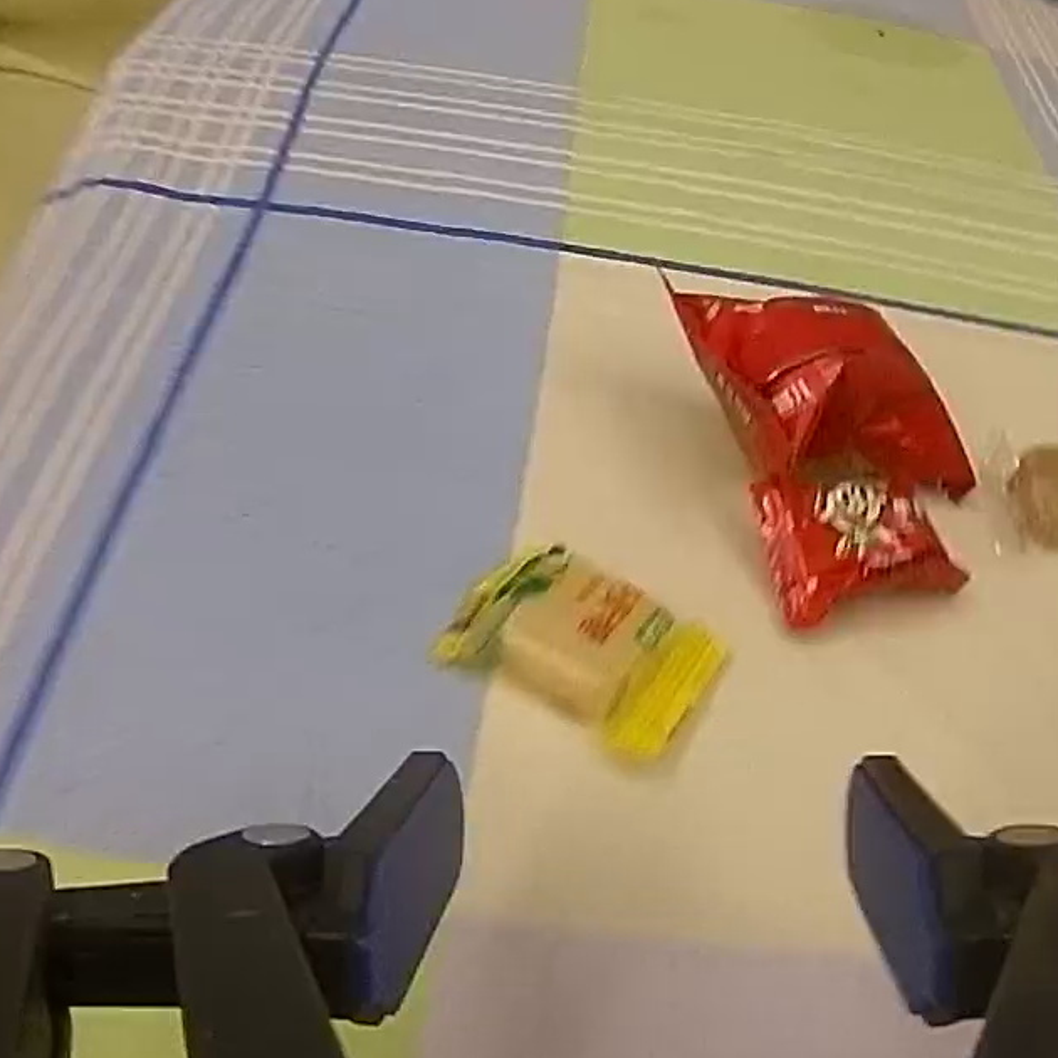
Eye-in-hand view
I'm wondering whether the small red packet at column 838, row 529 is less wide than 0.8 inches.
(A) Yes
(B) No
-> (B) No
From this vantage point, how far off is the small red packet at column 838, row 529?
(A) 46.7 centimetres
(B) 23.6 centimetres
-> (B) 23.6 centimetres
